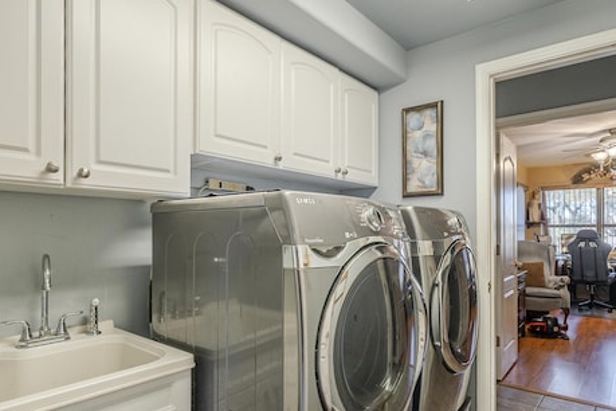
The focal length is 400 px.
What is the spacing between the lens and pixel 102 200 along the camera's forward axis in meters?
1.65

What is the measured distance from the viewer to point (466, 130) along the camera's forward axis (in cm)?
238

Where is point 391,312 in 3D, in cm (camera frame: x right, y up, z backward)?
(30, -39, -144)

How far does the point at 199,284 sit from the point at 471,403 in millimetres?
1781

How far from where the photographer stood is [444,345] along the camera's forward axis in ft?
5.83

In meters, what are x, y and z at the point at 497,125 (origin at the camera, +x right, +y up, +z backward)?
(1.51, 0.63, -3.25)

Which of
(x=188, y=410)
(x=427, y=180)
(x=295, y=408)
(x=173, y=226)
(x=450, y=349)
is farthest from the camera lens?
(x=427, y=180)

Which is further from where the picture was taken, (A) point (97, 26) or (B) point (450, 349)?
(B) point (450, 349)

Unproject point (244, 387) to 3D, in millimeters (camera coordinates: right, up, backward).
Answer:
(-196, -566, -1208)

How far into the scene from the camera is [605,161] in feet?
20.1

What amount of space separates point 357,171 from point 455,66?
0.84 m

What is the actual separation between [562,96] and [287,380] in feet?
9.75

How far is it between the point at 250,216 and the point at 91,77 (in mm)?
694

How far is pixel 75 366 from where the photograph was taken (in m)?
1.42

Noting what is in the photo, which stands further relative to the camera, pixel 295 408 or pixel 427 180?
pixel 427 180

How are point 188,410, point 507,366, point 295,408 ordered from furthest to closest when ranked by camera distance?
point 507,366
point 188,410
point 295,408

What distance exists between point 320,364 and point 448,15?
78.3 inches

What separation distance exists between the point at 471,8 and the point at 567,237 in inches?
277

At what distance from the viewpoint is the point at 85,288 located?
1.59 m

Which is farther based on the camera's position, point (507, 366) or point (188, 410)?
point (507, 366)

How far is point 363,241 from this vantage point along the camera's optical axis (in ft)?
4.21

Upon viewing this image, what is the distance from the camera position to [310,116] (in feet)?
6.99

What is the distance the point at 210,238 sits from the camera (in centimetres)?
136
